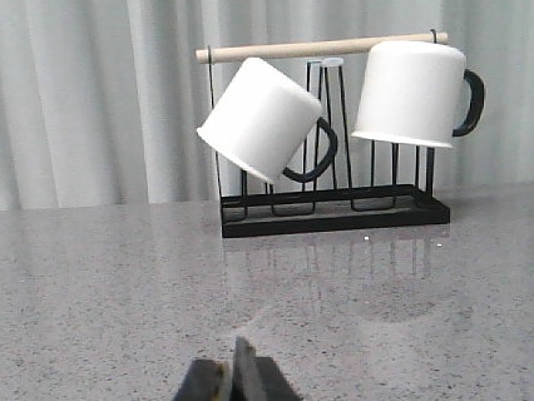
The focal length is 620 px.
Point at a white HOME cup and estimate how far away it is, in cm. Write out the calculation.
Position in the image: (411, 80)
Opposite edges: (414, 145), (427, 43)
Size in the image = sqrt((427 - 414)^2 + (145 - 43)^2) = 103 px
Real size: about 8.4 cm
Distance from the camera = focal length * real size / size in the image = 620 * 8.4 / 103 = 50.6 cm
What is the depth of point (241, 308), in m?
0.434
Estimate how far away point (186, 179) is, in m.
0.764
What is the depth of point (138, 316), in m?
0.433
